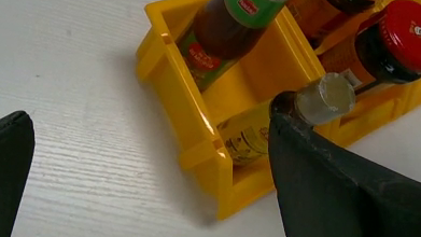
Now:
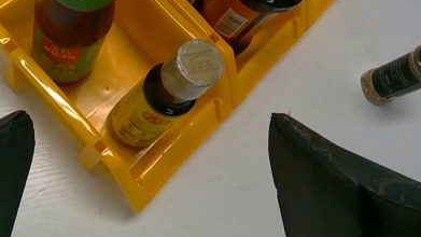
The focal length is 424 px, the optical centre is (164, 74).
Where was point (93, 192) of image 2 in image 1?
[181, 191]
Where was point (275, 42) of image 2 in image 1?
[374, 114]
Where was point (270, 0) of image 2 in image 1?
[391, 69]
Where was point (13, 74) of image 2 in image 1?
[154, 66]
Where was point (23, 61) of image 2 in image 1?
[172, 56]
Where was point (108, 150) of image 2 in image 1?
[221, 150]
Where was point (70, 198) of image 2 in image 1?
[161, 189]
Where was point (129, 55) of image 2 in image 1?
[241, 86]
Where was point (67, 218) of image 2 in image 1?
[154, 205]
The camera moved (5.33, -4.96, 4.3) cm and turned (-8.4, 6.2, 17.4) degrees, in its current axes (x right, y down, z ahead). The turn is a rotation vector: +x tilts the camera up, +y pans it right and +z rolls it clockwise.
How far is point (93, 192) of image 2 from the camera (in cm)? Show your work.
In image 1: (181, 191)
Lens distortion: small
With the camera's turn undone = (181, 191) rotated by (8.4, -6.2, -17.4) degrees = (160, 124)
Shift in y = 124 - 192 = -68 px
Pixels from centre = 124 - 74 = 50 px
Depth = (focal length · move down - pixels from centre · move ahead) / shift = (424 · (-4.96) - 50 · 4.3) / (-68) = (-2103.04 - 215) / (-68) = -2318.04 / (-68) = 34.1 cm
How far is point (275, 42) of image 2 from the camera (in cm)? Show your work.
In image 1: (374, 114)
Lens distortion: small
With the camera's turn undone = (374, 114) rotated by (8.4, -6.2, -17.4) degrees = (314, -3)
Shift in y = -3 - 42 = -45 px
Pixels from centre = -3 - 74 = -77 px
Depth = (focal length · move down - pixels from centre · move ahead) / shift = (424 · (-4.96) - (-77) · 4.3) / (-45) = (-2103.04 - (-331.1)) / (-45) = -1771.94 / (-45) = 39.4 cm
